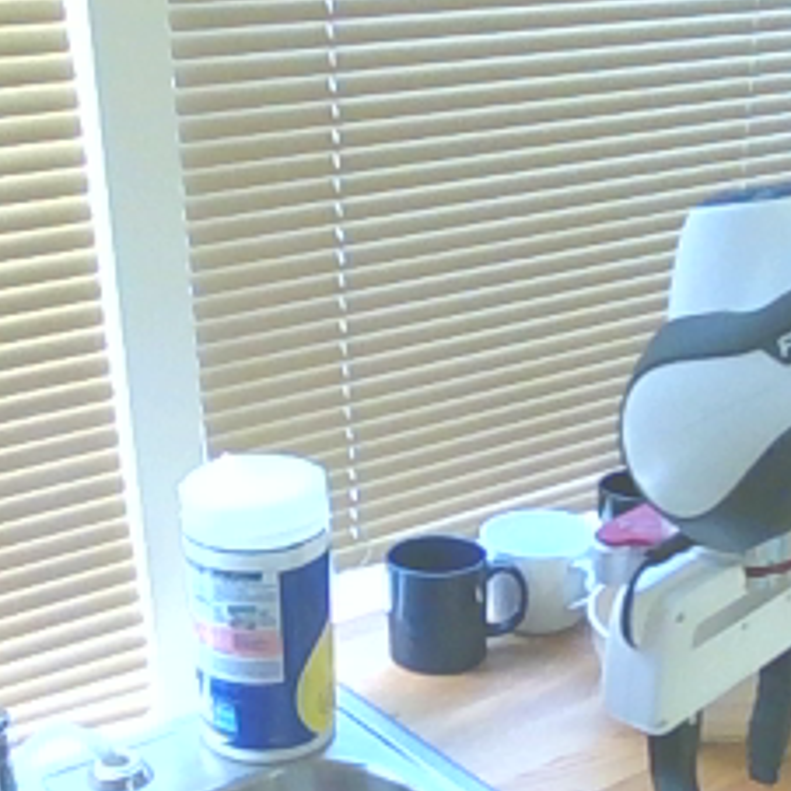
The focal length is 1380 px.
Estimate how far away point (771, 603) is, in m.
0.738
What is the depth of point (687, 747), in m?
0.732
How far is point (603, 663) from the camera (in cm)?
70.0
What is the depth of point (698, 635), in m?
0.700
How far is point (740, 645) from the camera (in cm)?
72.6
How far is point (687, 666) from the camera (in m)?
0.696
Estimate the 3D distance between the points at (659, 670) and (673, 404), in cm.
16.9
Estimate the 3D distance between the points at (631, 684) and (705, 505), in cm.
15.3
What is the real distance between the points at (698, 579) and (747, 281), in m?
0.146
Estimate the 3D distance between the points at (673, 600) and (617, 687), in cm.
5.5
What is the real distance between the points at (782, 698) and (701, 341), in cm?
31.6
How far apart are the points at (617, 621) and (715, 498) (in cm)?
14.5
